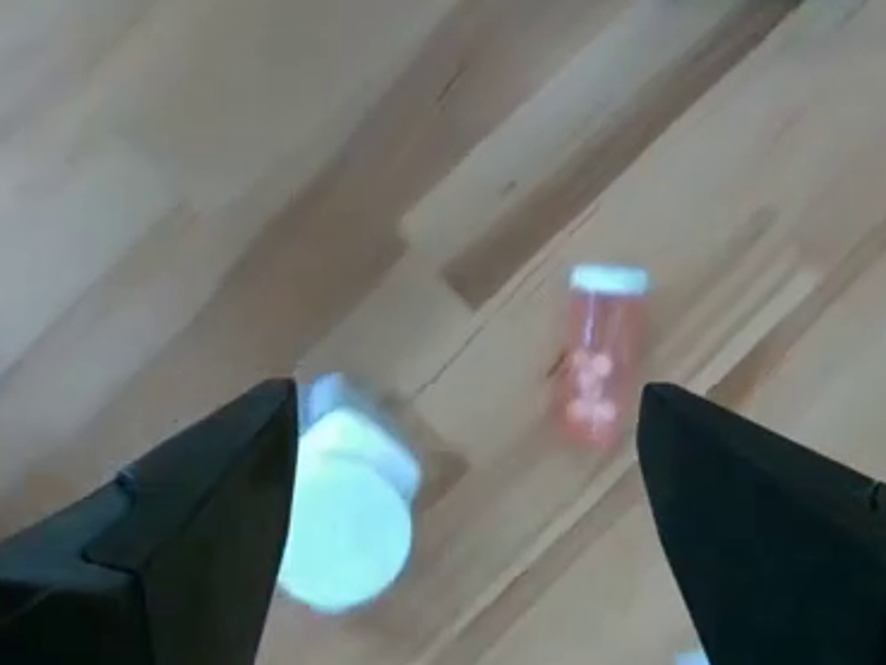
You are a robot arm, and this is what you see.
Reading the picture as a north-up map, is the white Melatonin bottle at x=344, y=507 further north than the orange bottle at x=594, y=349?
no

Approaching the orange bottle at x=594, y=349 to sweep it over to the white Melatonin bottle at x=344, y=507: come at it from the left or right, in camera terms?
right

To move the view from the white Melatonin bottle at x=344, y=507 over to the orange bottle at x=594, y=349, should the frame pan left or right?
right

